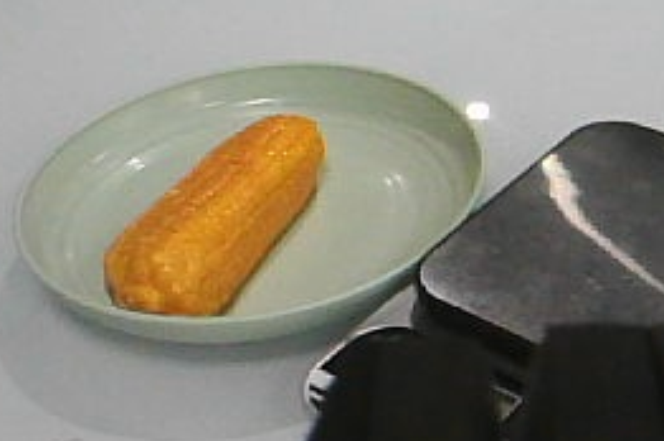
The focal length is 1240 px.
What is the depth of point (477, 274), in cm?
45.4
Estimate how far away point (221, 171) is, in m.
0.510
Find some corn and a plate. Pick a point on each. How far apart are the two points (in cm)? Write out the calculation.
Corn: at (181, 262), depth ~ 46.4 cm
Plate: at (401, 176), depth ~ 56.7 cm
Offset across the image ~ 7.9 cm
Depth offset = 56.7 - 46.4 = 10.3 cm
Distance = sqrt(offset across the image**2 + depth offset**2) = sqrt(7.9**2 + 10.3**2) = 13.0 cm
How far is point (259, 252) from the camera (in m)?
0.507
